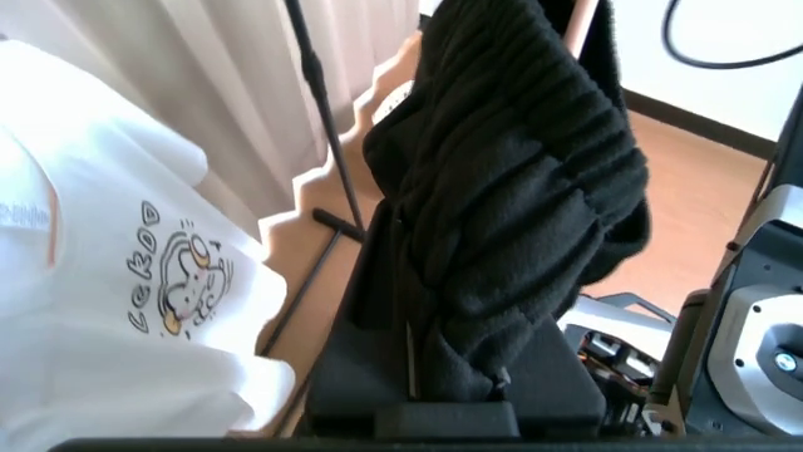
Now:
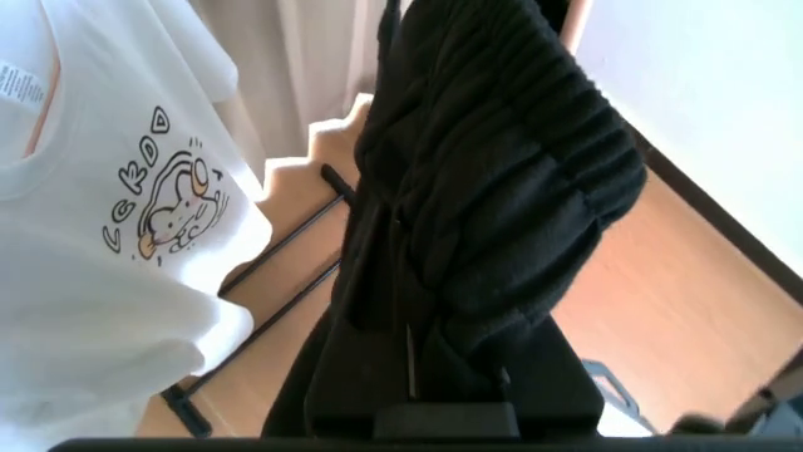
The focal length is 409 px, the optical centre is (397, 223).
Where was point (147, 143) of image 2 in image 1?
[144, 234]
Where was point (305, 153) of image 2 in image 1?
[293, 206]
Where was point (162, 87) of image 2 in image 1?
[142, 184]
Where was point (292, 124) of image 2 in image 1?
[270, 184]
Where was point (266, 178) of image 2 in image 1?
[263, 238]
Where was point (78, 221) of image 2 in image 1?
[106, 311]
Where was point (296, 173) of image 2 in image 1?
[291, 226]
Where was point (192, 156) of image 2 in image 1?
[187, 235]
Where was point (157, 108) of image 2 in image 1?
[143, 203]
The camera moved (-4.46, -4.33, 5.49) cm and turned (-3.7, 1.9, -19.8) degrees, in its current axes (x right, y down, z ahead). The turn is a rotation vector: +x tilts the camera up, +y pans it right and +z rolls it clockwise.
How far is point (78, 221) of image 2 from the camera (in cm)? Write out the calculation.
Match in image 1: (106, 311)
Lens distortion: small
Corrected for the turn = (106, 311) rotated by (3.7, -1.9, 19.8) degrees = (78, 178)
Disparity in y = 178 - 221 = -43 px
Pixels from centre = 178 - 223 = -45 px
Depth = (focal length * move down - pixels from centre * move ahead) / disparity = (409 * (-4.33) - (-45) * 5.49) / (-43) = (-1770.97 - (-247.05)) / (-43) = -1523.92 / (-43) = 35.4 cm
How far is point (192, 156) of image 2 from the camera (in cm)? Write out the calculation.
Match in image 1: (187, 235)
Lens distortion: small
Corrected for the turn = (187, 235) rotated by (3.7, -1.9, 19.8) degrees = (182, 133)
Disparity in y = 133 - 156 = -23 px
Pixels from centre = 133 - 223 = -90 px
Depth = (focal length * move down - pixels from centre * move ahead) / disparity = (409 * (-4.33) - (-90) * 5.49) / (-23) = (-1770.97 - (-494.1)) / (-23) = -1276.87 / (-23) = 55.5 cm
